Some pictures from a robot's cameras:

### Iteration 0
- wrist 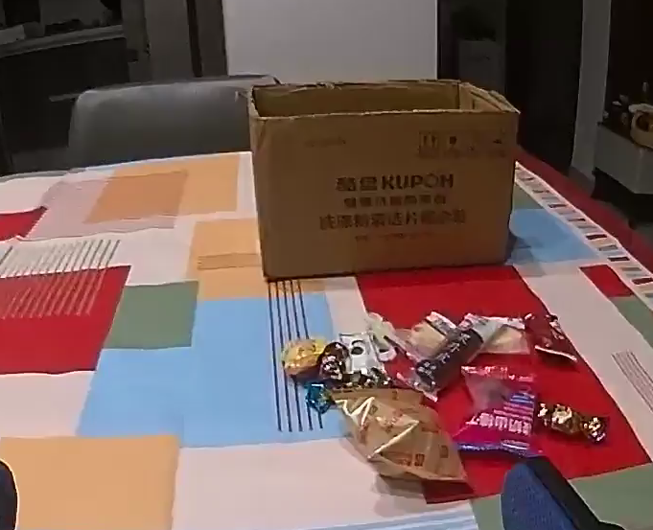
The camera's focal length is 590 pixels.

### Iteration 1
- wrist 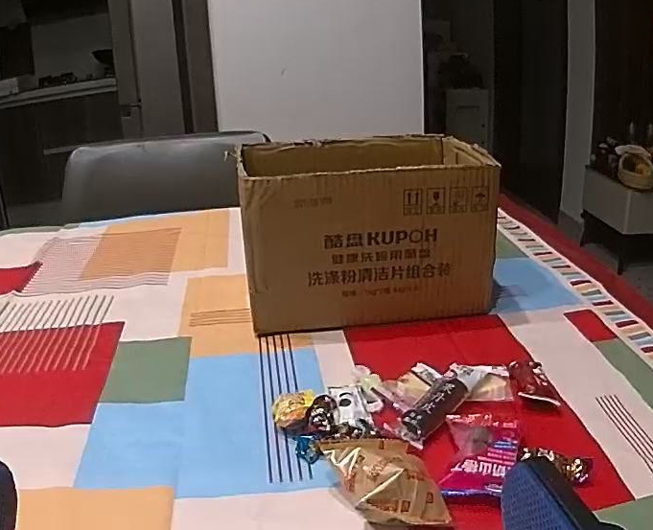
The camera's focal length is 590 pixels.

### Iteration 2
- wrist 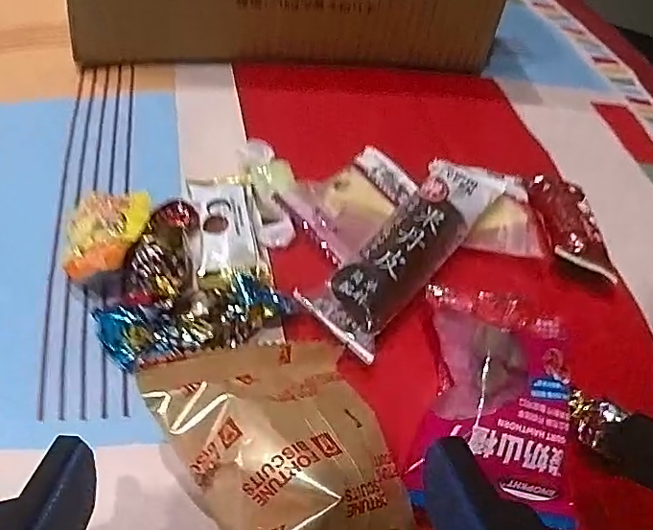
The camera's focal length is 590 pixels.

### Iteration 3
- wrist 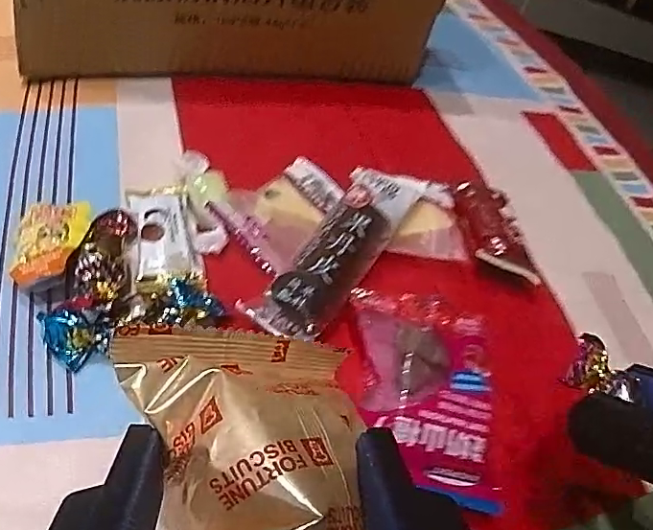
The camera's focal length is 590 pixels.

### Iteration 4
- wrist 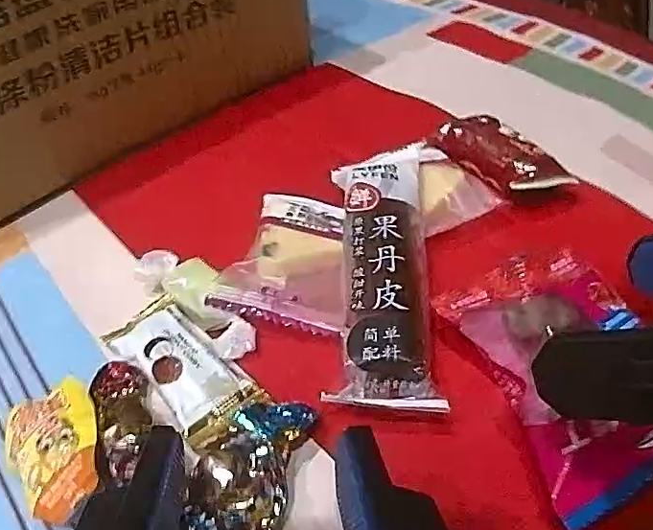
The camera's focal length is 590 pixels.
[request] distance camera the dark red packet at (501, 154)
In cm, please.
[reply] 21.7 cm
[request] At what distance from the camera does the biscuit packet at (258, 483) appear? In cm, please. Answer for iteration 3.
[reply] 11.0 cm
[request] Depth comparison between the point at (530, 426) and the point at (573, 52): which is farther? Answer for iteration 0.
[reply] the point at (573, 52)
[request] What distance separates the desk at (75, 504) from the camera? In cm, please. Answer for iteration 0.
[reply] 30.1 cm
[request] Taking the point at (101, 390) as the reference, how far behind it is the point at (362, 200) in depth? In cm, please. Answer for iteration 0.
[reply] 11.1 cm
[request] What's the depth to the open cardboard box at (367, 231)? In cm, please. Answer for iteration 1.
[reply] 51.6 cm
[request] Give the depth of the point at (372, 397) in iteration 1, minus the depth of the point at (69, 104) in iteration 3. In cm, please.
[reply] 17.2 cm
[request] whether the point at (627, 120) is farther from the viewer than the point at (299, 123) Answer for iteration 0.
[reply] yes
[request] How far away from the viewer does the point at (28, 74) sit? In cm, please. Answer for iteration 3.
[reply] 27.3 cm
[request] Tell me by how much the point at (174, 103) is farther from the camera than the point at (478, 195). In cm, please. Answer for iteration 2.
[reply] 3.9 cm
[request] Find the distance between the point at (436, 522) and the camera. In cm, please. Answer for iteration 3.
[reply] 8.7 cm
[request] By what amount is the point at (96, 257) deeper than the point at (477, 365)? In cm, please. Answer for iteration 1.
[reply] 25.7 cm
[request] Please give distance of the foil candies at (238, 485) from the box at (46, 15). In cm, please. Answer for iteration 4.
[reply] 18.6 cm
